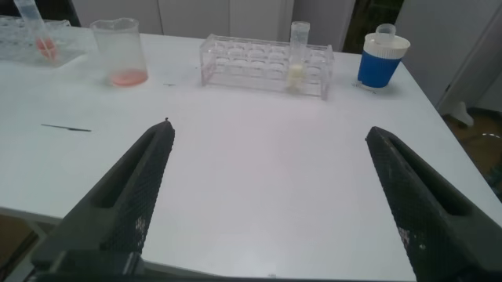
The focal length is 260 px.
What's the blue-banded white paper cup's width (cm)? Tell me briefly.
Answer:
Close to 6.8cm.
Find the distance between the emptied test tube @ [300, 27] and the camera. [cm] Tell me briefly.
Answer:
41.4cm, roughly.
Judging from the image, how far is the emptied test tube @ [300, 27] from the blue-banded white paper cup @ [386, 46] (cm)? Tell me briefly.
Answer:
That's roughly 15.9cm.
